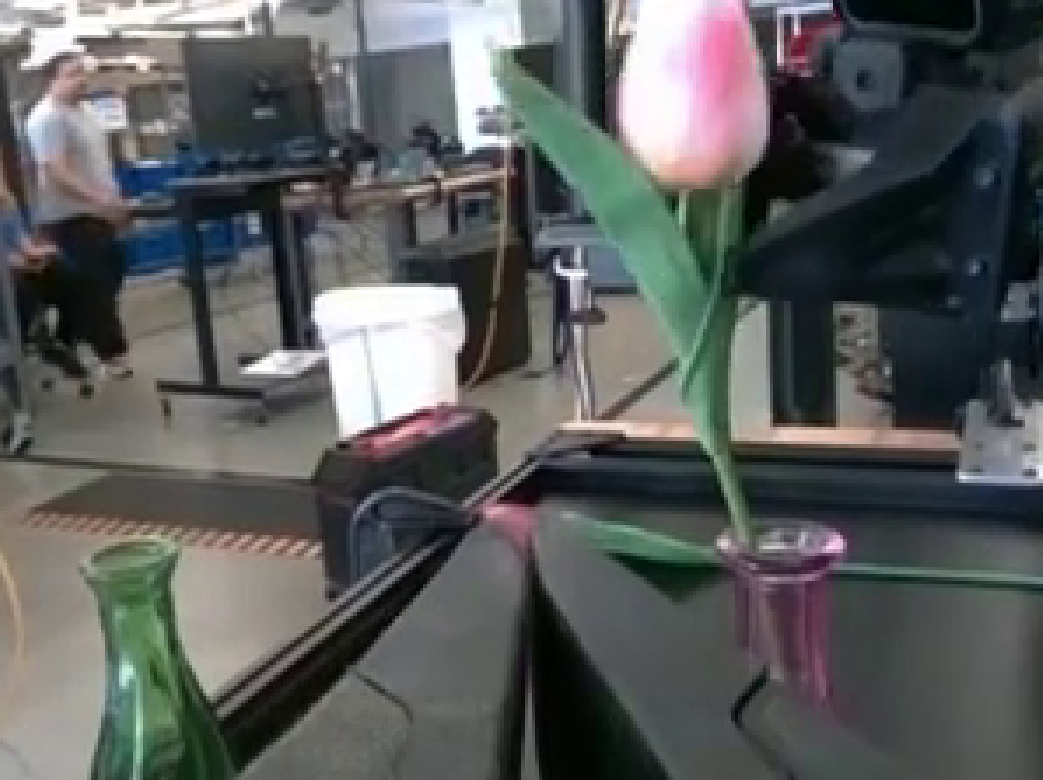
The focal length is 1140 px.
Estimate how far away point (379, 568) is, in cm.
67.5
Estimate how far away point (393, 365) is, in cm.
326.5
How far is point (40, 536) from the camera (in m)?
3.30
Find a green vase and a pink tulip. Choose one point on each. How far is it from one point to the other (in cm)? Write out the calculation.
Green vase: at (159, 750), depth ≈ 39.8 cm
Pink tulip: at (698, 89), depth ≈ 27.5 cm
Difference in the image plane ≈ 25.7 cm
Depth difference = 39.8 − 27.5 = 12.3 cm
Straight-line distance = √(difference in the image plane² + depth difference²) = √(25.7² + 12.3²) = 28.5 cm
